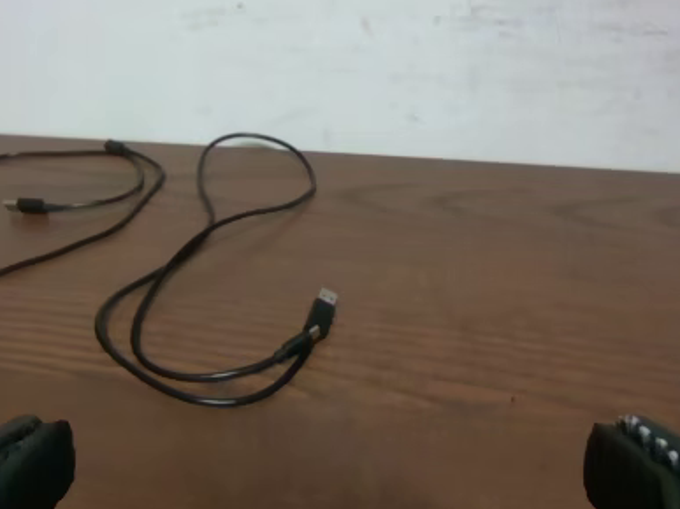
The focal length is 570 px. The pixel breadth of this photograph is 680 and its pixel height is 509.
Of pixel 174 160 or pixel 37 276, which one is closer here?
pixel 37 276

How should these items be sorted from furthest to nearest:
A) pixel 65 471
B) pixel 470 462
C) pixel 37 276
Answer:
1. pixel 37 276
2. pixel 470 462
3. pixel 65 471

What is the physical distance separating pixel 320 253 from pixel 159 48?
0.971ft

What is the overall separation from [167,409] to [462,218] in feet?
0.987

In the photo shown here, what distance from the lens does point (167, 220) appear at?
48.4 centimetres

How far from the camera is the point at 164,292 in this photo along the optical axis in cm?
39.8

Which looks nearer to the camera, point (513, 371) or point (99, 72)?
point (513, 371)

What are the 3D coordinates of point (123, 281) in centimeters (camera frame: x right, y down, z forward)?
(-15.5, 1.9, 40.6)

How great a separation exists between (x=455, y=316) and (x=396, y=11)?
31.1cm

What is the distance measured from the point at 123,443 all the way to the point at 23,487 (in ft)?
0.761

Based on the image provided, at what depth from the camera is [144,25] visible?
0.562 meters

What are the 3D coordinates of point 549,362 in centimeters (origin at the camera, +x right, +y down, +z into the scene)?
(12.9, 6.6, 35.2)

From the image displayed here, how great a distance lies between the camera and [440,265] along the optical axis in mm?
438

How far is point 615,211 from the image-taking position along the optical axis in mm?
522

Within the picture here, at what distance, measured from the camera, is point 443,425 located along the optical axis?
308 mm

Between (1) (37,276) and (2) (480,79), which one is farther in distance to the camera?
(2) (480,79)

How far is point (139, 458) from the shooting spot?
28.2cm

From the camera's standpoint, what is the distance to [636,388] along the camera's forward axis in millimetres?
335

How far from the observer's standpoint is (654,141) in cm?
58.1

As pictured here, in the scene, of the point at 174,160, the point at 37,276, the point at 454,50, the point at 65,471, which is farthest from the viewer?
the point at 174,160

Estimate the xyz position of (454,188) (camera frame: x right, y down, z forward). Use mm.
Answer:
(110, -64, 551)

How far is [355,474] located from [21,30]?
1.829ft

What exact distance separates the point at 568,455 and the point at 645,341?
0.403ft
